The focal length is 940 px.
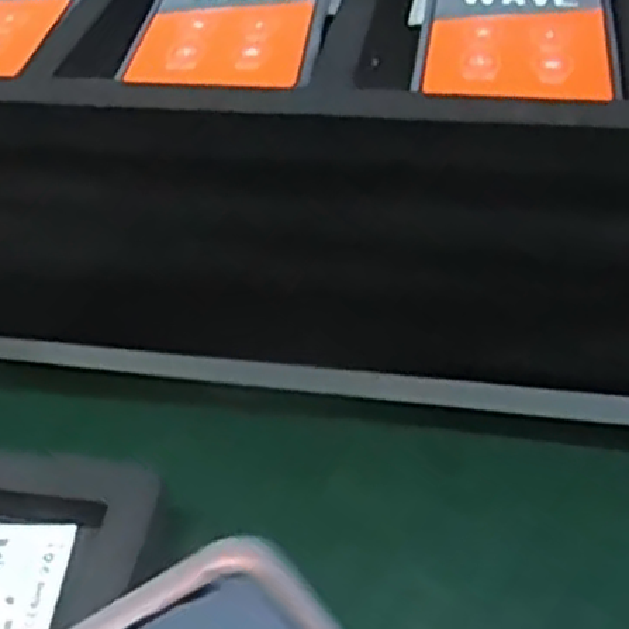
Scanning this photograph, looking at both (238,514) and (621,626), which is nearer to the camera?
(621,626)

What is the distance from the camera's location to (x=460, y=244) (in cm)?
36.1

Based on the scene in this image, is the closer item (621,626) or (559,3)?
(621,626)

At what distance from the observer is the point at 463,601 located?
386 mm

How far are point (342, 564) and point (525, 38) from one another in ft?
0.764

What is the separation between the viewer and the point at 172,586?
212 millimetres

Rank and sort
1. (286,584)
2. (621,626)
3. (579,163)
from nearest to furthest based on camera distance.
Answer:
(286,584) < (579,163) < (621,626)

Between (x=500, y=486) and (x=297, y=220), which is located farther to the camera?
(x=500, y=486)

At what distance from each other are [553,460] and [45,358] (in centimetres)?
26.1

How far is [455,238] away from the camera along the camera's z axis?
1.183ft

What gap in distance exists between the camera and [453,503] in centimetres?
40.7

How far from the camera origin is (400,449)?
42.2 centimetres

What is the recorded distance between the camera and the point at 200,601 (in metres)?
0.209

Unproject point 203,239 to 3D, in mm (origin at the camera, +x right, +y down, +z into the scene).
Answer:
(-45, -30, 382)

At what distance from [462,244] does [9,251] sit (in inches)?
7.70

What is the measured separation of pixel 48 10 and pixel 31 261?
0.378 ft

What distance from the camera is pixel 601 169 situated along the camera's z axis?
327 mm

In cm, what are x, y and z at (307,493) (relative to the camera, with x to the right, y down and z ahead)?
(-0.3, 7.9, 41.4)

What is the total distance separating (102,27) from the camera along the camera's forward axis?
15.82 inches

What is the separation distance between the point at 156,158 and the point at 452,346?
155mm

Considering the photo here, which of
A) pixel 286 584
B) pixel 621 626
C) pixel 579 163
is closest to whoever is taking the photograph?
pixel 286 584

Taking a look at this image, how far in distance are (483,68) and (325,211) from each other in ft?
0.278

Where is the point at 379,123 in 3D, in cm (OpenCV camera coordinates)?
(2.3, -6.7, 32.8)
